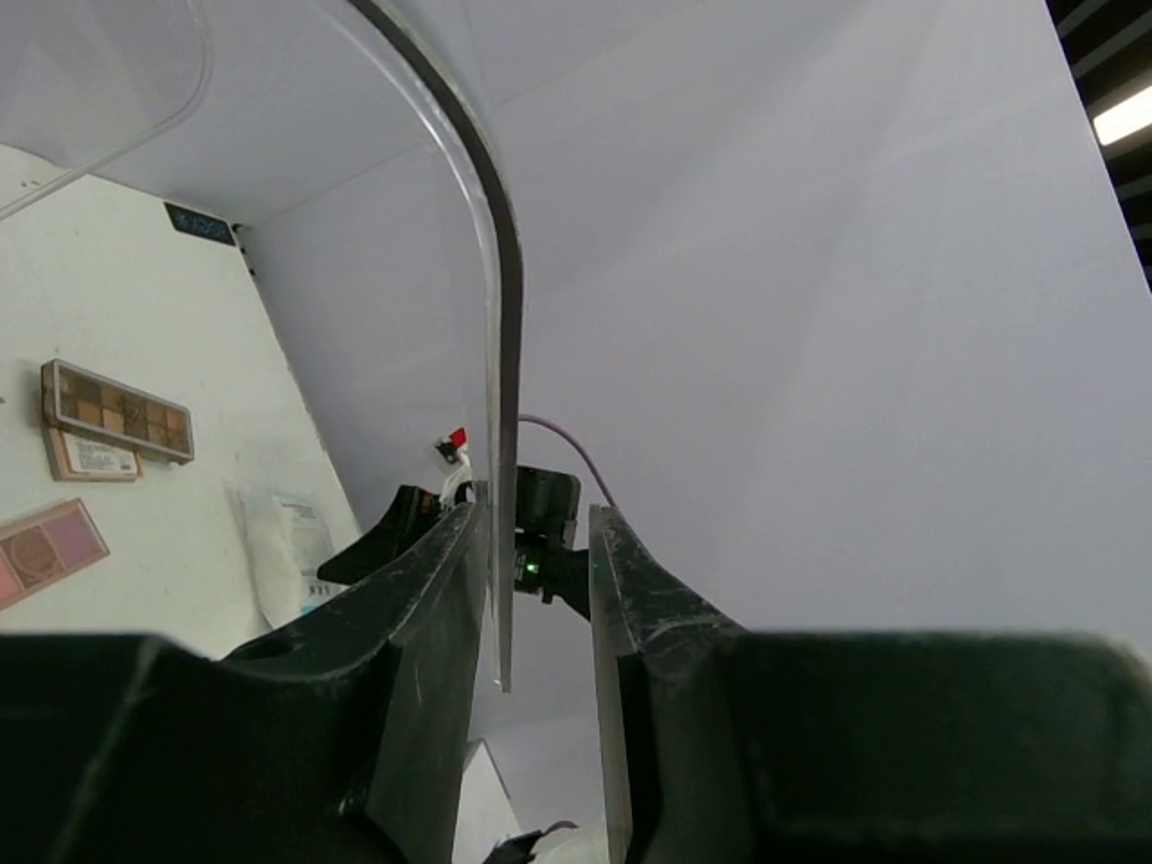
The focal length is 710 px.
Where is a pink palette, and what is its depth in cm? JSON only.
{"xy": [58, 540], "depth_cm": 47.6}
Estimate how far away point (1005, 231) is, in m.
0.74
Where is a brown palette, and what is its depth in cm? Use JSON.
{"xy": [85, 404], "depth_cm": 52.5}
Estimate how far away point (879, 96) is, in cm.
75.4
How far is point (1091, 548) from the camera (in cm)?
76.5
